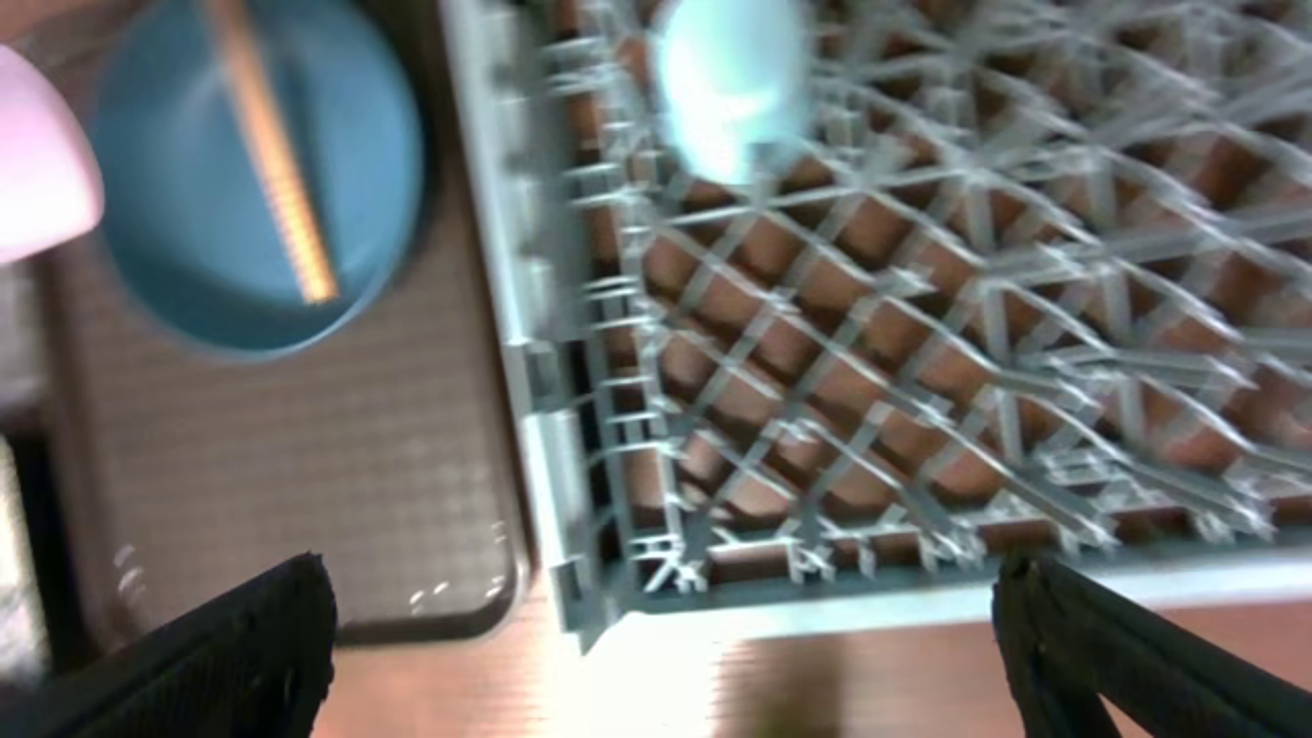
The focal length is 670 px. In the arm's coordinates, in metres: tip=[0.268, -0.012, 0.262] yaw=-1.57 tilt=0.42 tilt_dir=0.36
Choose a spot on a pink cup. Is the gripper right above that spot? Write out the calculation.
Pink cup: at (52, 191)
Where the gripper would land: (729, 413)
Error right in the image ≈ -0.199 m
Error up in the image ≈ 0.082 m
Image right, in the arm's axes = (cos(yaw), sin(yaw)) = (cos(-1.57), sin(-1.57)) = (0.001, -1.000)
Image up, in the arm's axes = (-sin(yaw), cos(yaw)) = (1.000, 0.001)
Move = error right · image right + error up · image up = -0.199 · (0.001, -1.000) + 0.082 · (1.000, 0.001) = (0.082, 0.199) m
New position = tip + move = (0.268, -0.012) + (0.082, 0.199) = (0.350, 0.187) m
Distance to move = √(0.082² + 0.199²) = 0.215 m
Lined up (within 0.02 m)? 0.215 ≥ 0.02, so no
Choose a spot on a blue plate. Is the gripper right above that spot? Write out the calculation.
Blue plate: at (197, 255)
Where the gripper would land: (729, 413)
Error right in the image ≈ -0.321 m
Error up in the image ≈ 0.088 m
Image right, in the arm's axes = (cos(yaw), sin(yaw)) = (cos(-1.57), sin(-1.57)) = (0.001, -1.000)
Image up, in the arm's axes = (-sin(yaw), cos(yaw)) = (1.000, 0.001)
Move = error right · image right + error up · image up = -0.321 · (0.001, -1.000) + 0.088 · (1.000, 0.001) = (0.088, 0.321) m
New position = tip + move = (0.268, -0.012) + (0.088, 0.321) = (0.356, 0.309) m
Distance to move = √(0.088² + 0.321²) = 0.333 m
Lined up (within 0.02 m)? 0.333 ≥ 0.02, so no
